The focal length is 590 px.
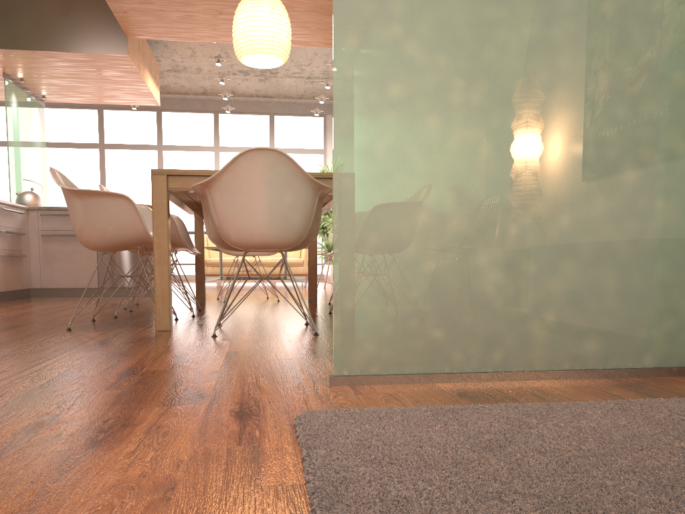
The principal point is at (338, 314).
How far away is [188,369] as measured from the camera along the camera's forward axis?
6.31ft

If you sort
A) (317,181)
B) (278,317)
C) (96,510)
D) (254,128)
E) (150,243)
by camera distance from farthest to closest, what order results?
(254,128) > (278,317) > (150,243) > (317,181) > (96,510)

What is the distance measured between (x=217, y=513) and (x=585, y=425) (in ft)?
2.51

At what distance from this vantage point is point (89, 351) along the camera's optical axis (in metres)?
2.33

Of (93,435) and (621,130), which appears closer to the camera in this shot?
(93,435)

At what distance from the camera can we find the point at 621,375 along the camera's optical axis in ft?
5.85

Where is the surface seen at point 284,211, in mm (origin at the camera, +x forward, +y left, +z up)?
(2765, 251, 483)

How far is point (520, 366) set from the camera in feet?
5.73

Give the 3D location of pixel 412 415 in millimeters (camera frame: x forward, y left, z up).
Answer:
(1259, -158, -215)

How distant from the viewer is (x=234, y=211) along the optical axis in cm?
275

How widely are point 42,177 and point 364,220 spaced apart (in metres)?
8.04

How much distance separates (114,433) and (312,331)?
1.82 meters

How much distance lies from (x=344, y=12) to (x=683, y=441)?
1.32 m

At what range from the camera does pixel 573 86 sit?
1695 millimetres

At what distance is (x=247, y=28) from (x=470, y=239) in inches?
119

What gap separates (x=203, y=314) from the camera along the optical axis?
155 inches

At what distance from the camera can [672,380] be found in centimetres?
175

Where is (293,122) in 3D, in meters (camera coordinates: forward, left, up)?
(11.08, 0.84, 3.59)

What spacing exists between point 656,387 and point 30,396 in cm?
169

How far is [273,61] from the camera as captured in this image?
4348 millimetres

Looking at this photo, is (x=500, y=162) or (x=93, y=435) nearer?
(x=93, y=435)

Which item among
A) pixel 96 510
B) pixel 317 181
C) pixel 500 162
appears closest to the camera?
pixel 96 510

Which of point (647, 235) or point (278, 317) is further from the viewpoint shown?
point (278, 317)
